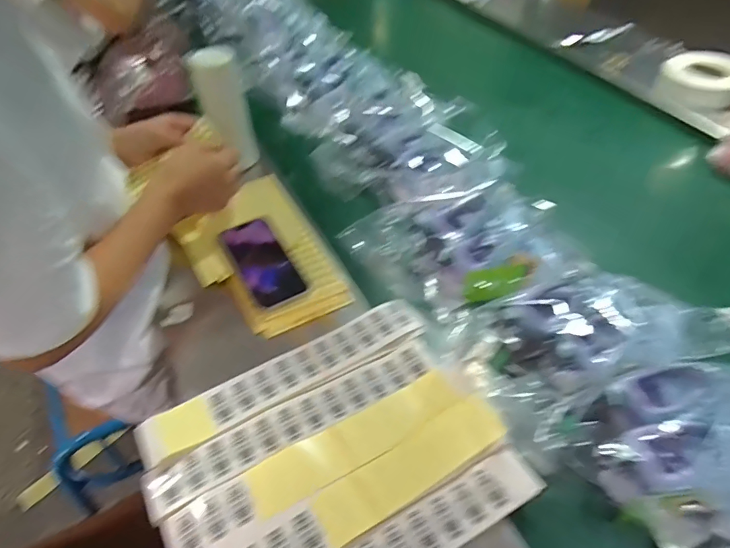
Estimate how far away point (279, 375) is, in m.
0.504
